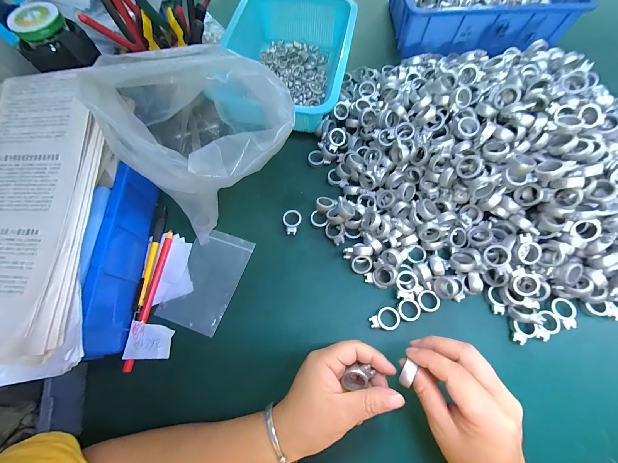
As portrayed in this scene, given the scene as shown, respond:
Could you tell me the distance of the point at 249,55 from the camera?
0.47 metres

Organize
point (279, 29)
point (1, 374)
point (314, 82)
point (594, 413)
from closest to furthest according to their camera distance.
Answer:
point (1, 374), point (594, 413), point (314, 82), point (279, 29)

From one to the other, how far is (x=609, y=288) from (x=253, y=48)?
62.1 cm

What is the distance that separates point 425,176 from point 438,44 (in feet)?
0.95

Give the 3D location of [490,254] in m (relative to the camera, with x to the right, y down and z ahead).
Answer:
(0.224, 0.028, 0.320)

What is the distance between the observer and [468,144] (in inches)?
12.49

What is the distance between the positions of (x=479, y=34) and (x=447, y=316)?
0.47m

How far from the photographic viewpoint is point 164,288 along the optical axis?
335mm

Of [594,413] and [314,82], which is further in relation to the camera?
[314,82]

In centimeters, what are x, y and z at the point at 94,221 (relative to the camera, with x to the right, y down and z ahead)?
(-22.4, -1.1, 27.1)

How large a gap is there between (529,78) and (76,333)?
54.7cm

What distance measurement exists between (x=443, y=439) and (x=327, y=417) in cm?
9.6

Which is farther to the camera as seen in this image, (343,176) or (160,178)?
(343,176)

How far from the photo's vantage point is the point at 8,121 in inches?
10.68

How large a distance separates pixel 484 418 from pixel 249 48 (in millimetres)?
584

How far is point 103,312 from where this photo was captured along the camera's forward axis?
30.7 centimetres

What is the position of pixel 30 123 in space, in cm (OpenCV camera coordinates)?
(-28.5, -11.0, 26.5)

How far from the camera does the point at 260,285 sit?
1.106ft

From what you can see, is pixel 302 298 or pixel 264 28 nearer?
pixel 302 298

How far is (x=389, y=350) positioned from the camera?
0.30 metres

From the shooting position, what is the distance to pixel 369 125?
1.264 feet

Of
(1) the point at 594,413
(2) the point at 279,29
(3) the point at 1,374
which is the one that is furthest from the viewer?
(2) the point at 279,29

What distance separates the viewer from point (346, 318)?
315 millimetres
